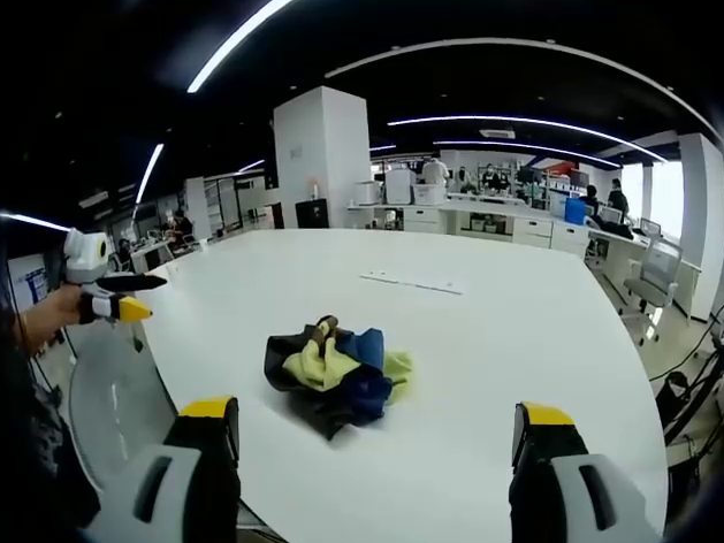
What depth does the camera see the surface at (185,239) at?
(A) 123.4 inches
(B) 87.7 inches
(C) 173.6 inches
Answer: C
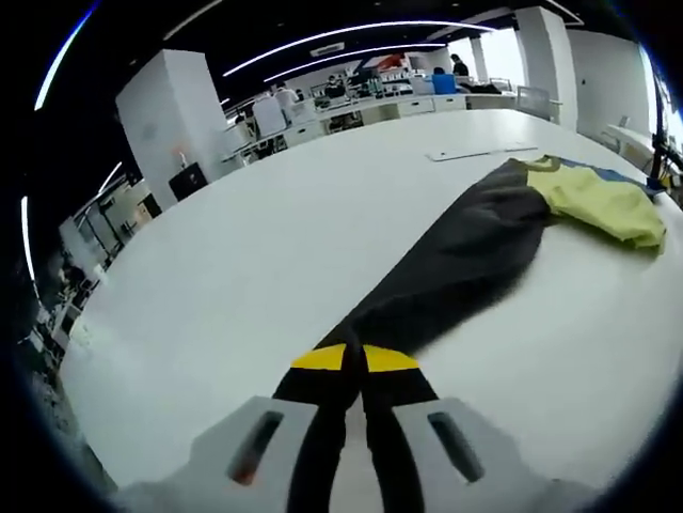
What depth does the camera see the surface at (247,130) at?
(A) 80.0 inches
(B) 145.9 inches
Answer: A
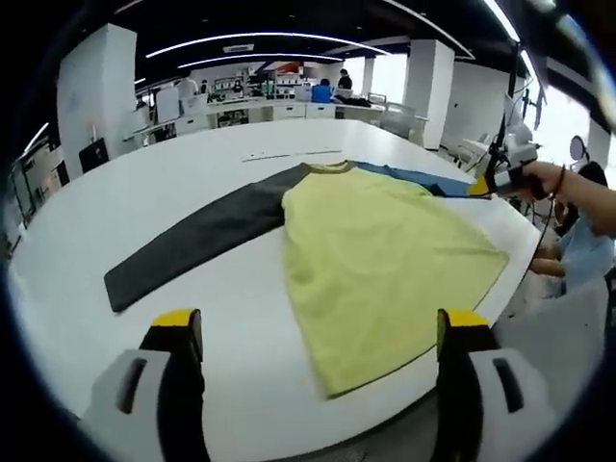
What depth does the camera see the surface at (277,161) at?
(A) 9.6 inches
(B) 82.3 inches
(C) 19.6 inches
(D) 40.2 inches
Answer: C
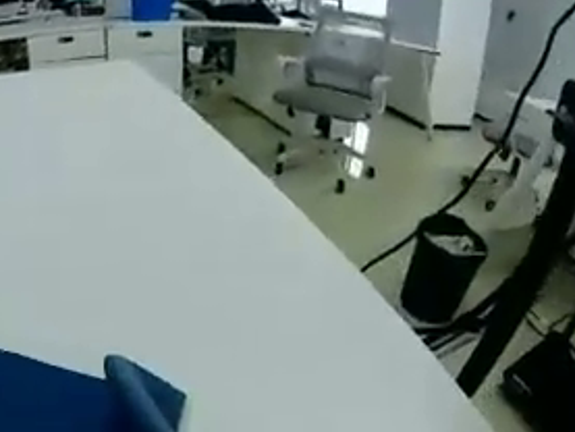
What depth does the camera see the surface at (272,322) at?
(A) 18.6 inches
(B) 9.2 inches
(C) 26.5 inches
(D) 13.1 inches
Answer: B
